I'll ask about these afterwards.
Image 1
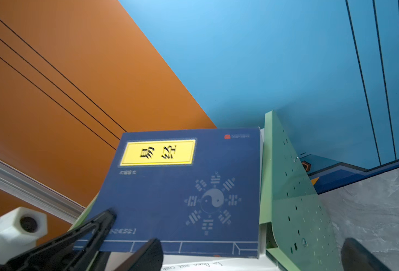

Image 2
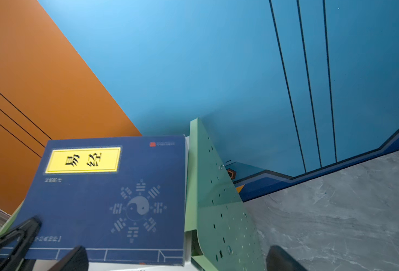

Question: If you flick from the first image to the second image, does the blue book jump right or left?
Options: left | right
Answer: left

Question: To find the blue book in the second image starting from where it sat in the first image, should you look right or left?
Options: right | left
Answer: left

